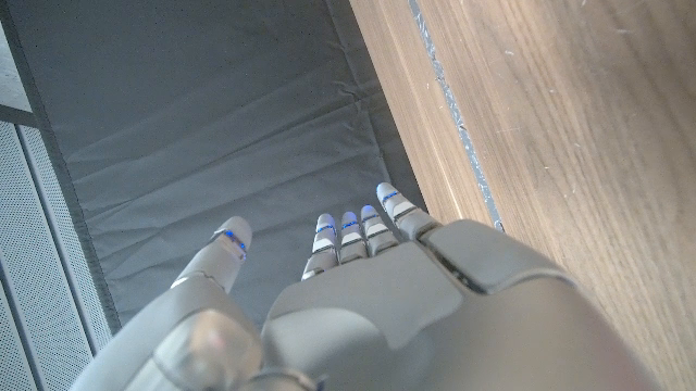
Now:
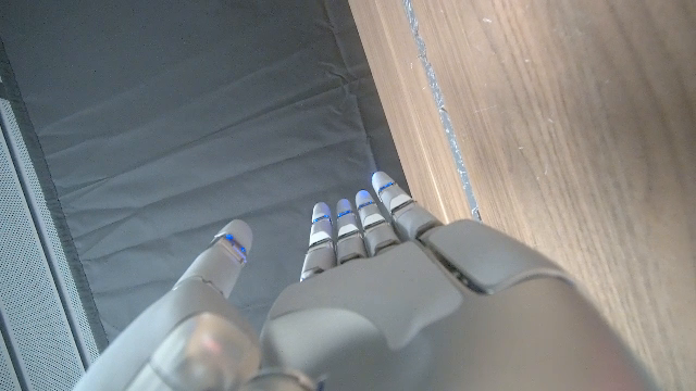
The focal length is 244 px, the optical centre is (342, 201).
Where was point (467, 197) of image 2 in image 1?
[488, 209]
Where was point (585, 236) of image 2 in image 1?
[616, 251]
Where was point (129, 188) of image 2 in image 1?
[152, 209]
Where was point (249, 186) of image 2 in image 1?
[267, 202]
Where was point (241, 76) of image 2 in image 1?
[257, 98]
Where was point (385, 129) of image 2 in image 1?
[397, 142]
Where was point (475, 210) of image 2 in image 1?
[498, 222]
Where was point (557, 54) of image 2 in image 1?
[583, 88]
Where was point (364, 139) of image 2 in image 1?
[378, 153]
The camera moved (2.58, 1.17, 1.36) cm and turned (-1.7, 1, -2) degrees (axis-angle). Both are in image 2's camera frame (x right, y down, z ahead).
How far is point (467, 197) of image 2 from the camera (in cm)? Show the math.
Same point in image 1: (488, 209)
Lens distortion: small
Corrected for the turn = (488, 209) rotated by (1.7, -1, 2) degrees = (482, 207)
Shift in x = 482 - 467 = 15 px
Pixels from centre = 482 - 342 = 140 px
Depth = (focal length * move right - pixels from centre * move ahead) / shift = (244 * 2.58 - 140 * 1.36) / 15 = (629.52 - 190.4) / 15 = 439.12 / 15 = 29.3 cm
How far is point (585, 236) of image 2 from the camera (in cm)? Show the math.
Same point in image 1: (616, 251)
Lens distortion: small
Corrected for the turn = (616, 251) rotated by (1.7, -1, 2) degrees = (603, 252)
Shift in x = 603 - 585 = 18 px
Pixels from centre = 603 - 342 = 261 px
Depth = (focal length * move right - pixels from centre * move ahead) / shift = (244 * 2.58 - 261 * 1.36) / 18 = (629.52 - 354.96) / 18 = 274.56 / 18 = 15.3 cm
